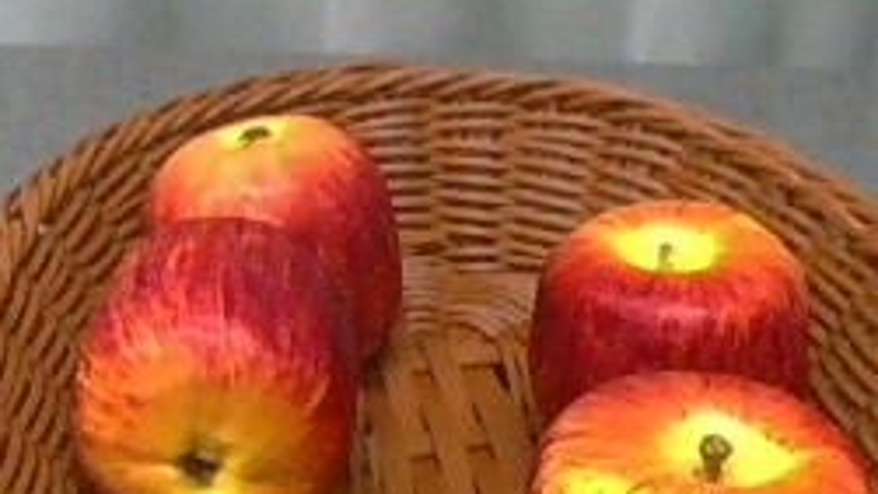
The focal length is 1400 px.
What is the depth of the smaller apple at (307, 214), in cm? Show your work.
Real span ~ 6.6 cm
Opposite edges: (188, 141), (400, 271)
Span in the image = sqrt((400 - 188)**2 + (271 - 141)**2) = 249 px
Distance from the camera = focal length * real span / span in the image = 1400 * 6.6 / 249 = 37.1 cm
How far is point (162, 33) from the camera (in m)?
0.680
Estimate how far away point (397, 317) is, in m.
0.419
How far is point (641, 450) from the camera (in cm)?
26.0
